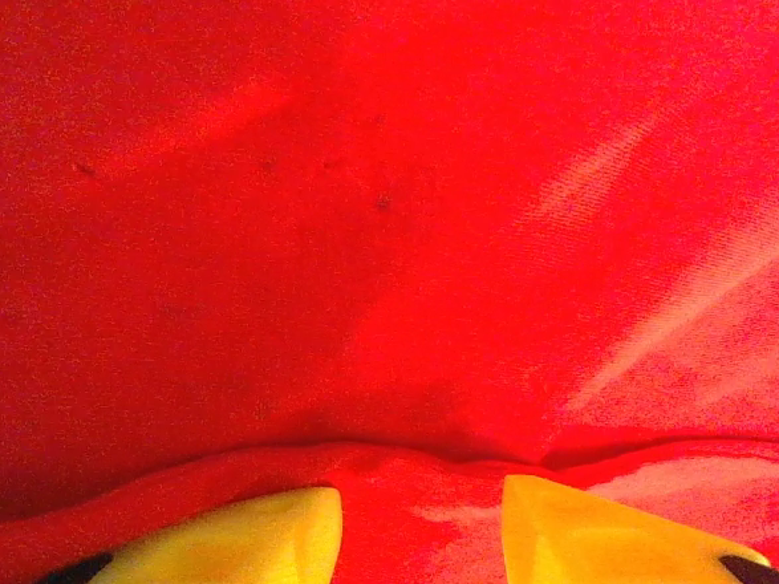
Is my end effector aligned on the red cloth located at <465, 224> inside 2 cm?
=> No
